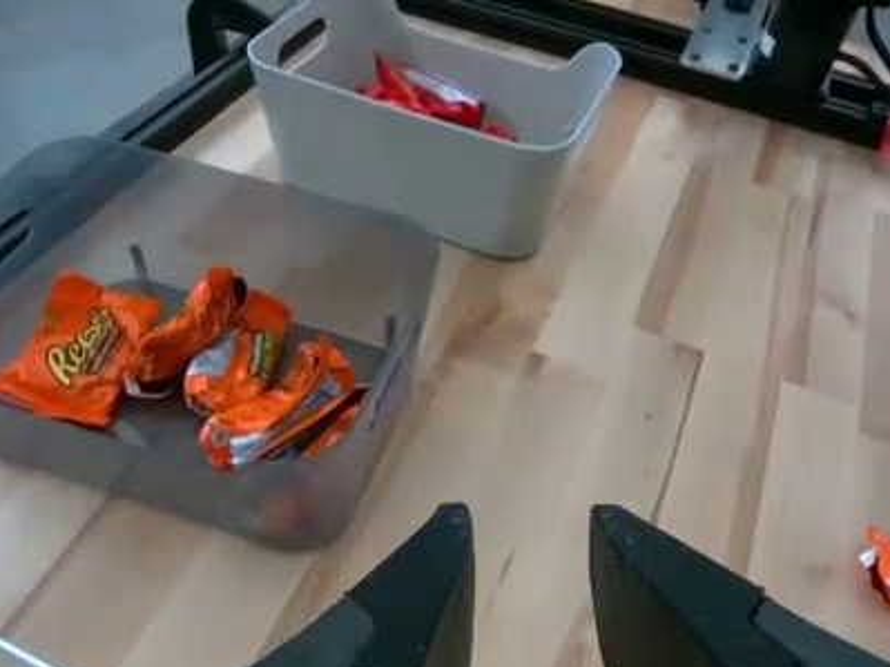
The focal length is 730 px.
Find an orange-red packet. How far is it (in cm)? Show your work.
Location: (190, 331)
Endpoints: (130, 393), (237, 277)
Size in the image = √((237 - 130)² + (393 - 277)²) = 158 px
Physical size ≈ 7.3 cm
Distance = focal length × physical size / size in the image = 730 × 7.3 / 158 = 33.7 cm
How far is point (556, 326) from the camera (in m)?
0.40
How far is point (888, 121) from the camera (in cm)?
53.6
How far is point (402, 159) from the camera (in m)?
0.40
